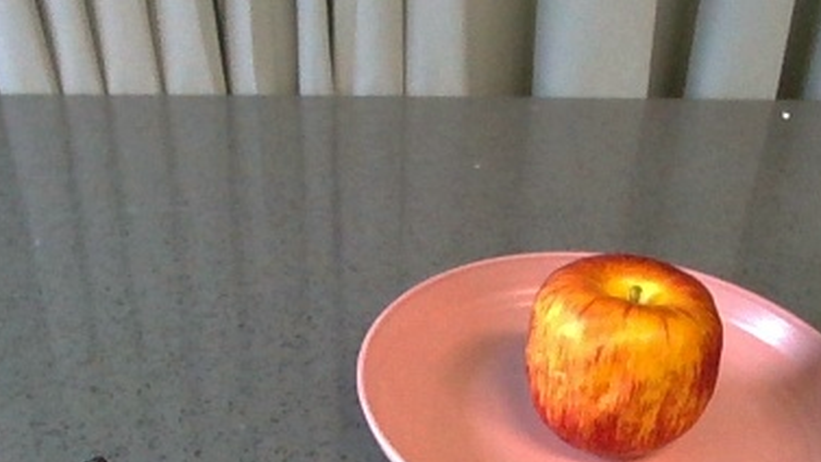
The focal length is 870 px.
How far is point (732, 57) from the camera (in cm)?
71.1
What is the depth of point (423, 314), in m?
0.382
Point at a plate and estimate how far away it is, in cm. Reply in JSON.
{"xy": [458, 426], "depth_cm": 33.9}
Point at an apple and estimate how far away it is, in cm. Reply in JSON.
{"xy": [626, 356], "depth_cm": 28.9}
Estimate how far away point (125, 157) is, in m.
0.603
